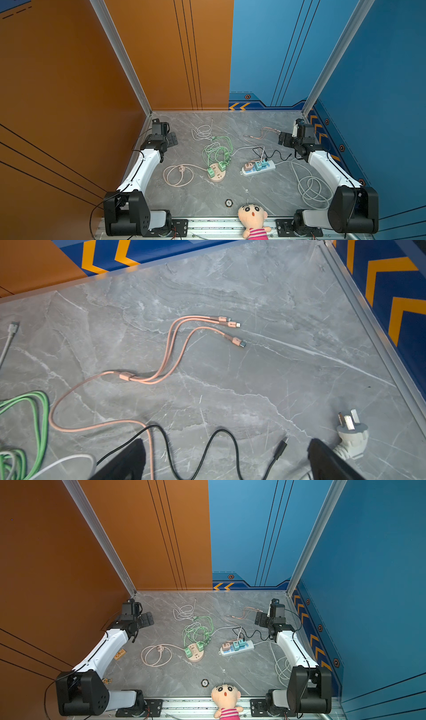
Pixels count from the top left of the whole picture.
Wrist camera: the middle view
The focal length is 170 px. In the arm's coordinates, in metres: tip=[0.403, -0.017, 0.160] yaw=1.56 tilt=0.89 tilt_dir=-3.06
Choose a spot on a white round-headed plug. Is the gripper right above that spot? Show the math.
White round-headed plug: pixel (351, 434)
Spot straight below the gripper: (239, 439)
Error right in the image ≈ 0.132 m
Error up in the image ≈ 0.007 m
Image right, in the arm's axes = (cos(yaw), sin(yaw)) = (cos(1.56), sin(1.56)) = (0.011, 1.000)
Image up, in the arm's axes = (-sin(yaw), cos(yaw)) = (-1.000, 0.011)
Move = error right × image right + error up × image up = 0.132 × (0.011, 1.000) + 0.007 × (-1.000, 0.011) = (-0.006, 0.132) m
Target = tip + move = (0.403, -0.017) + (-0.006, 0.132) = (0.397, 0.115) m
Length of the move = √((-0.006)² + 0.132²) = 0.132 m
Lined up (within 0.02 m)? 0.132 ≥ 0.02, so no
